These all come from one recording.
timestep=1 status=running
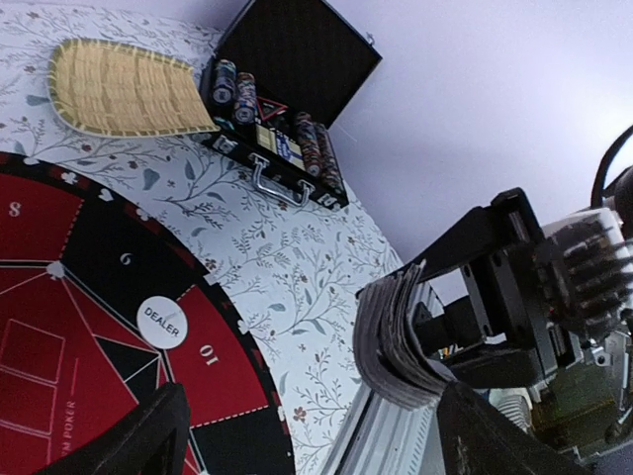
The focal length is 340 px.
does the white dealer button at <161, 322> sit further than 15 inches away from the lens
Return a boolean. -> False
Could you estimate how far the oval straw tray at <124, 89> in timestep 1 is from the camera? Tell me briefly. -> I'd estimate 13.4 inches.
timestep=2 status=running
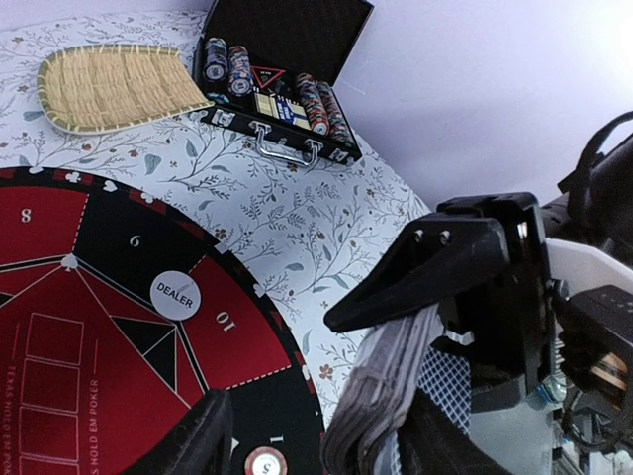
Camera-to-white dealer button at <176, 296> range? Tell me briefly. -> It's about 11.0 inches away.
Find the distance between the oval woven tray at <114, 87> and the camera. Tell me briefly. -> 13.7 inches.
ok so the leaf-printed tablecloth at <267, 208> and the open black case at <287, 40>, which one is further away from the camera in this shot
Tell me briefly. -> The open black case is more distant.
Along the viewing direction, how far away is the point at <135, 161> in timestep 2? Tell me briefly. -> I'd estimate 13.0 inches.
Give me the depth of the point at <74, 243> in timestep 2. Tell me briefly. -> The point at <74, 243> in timestep 2 sits about 9.6 inches away.
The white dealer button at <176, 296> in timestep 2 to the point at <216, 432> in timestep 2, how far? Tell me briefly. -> ~8.7 inches
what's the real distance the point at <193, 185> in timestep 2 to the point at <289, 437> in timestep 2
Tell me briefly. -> Around 11.1 inches.
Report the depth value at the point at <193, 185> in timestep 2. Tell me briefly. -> About 14.3 inches from the camera.
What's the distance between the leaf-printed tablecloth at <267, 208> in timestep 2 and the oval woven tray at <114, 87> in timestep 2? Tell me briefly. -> Around 10.1 inches.
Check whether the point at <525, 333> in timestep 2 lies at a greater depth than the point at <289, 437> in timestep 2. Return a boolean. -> False
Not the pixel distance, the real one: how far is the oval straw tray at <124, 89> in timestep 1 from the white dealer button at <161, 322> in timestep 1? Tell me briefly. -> It's about 11.1 inches.
